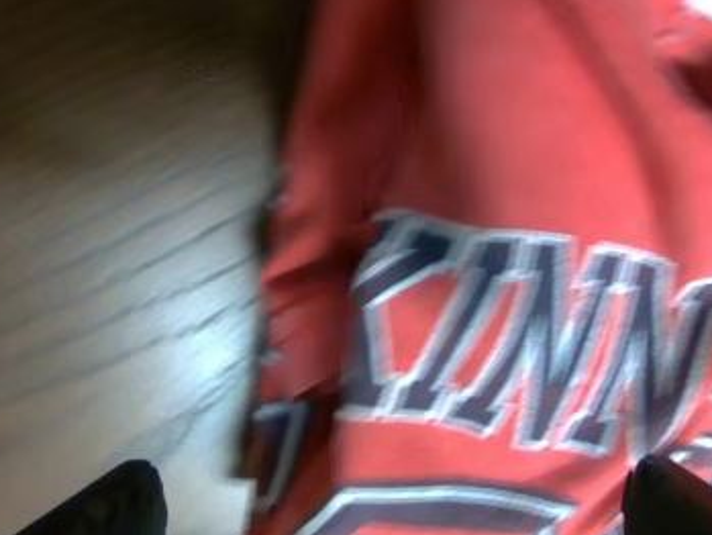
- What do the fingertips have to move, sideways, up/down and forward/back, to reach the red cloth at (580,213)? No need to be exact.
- 0.04 m to the right, 0.02 m up and 0.06 m forward.
